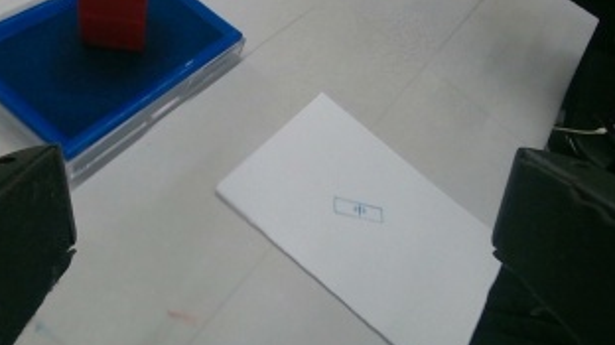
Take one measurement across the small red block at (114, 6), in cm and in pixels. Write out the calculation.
True size ~ 3.3 cm
Edges: (77, 6), (146, 6)
Apparent size = 146 - 77 = 69 px
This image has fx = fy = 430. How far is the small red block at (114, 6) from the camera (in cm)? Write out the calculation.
Distance = focal length * true size / apparent size = 430 * 3.3 / 69 = 20.6 cm
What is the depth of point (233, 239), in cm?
21.1
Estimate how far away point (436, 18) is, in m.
0.36
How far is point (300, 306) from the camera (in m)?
0.20
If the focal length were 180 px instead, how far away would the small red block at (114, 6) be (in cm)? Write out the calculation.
Distance = focal length * true size / apparent size = 180 * 3.3 / 69 = 8.6 cm
